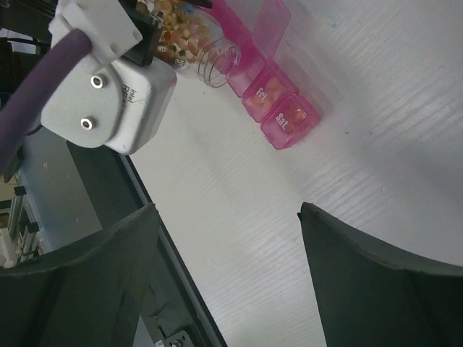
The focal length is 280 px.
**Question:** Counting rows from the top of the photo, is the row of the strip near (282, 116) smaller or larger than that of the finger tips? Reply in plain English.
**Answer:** The row number is smaller for the strip near (282, 116).

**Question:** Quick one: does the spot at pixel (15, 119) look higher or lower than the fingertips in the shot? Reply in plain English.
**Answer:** In the shot, the spot at pixel (15, 119) appears higher than the fingertips.

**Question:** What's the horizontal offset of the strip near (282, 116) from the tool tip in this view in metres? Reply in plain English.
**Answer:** Looks like 0.039 meters right.

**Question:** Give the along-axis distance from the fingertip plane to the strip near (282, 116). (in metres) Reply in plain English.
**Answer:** Roughly 0.091 meters.

